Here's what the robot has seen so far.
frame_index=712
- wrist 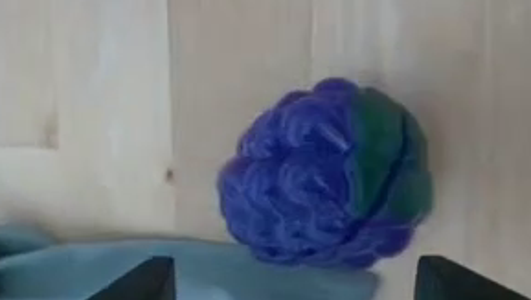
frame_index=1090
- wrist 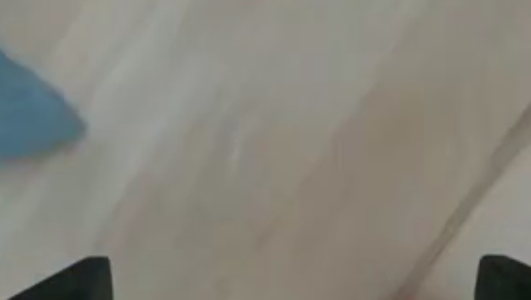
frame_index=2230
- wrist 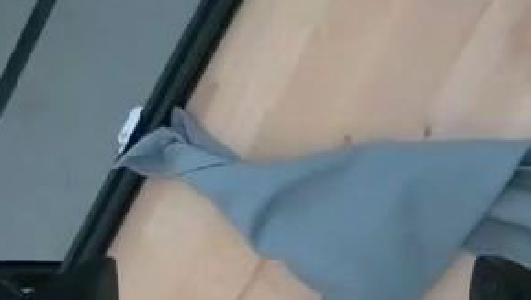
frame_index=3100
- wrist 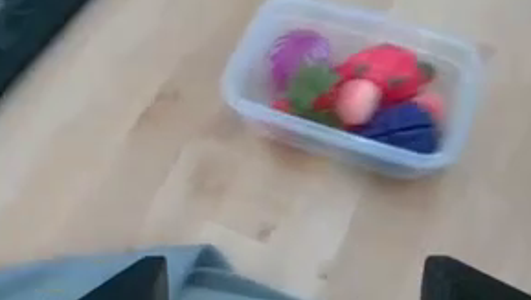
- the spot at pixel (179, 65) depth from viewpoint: 51.0 cm
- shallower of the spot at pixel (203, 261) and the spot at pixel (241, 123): the spot at pixel (203, 261)
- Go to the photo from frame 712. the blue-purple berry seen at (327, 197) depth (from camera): 13.7 cm
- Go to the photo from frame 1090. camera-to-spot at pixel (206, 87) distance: 19.8 cm
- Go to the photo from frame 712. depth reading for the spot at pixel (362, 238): 13.9 cm
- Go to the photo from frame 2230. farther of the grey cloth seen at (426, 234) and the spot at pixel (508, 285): the grey cloth seen at (426, 234)
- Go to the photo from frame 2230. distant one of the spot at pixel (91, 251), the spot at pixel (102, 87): the spot at pixel (102, 87)
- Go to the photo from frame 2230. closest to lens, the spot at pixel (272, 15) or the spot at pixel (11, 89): the spot at pixel (272, 15)
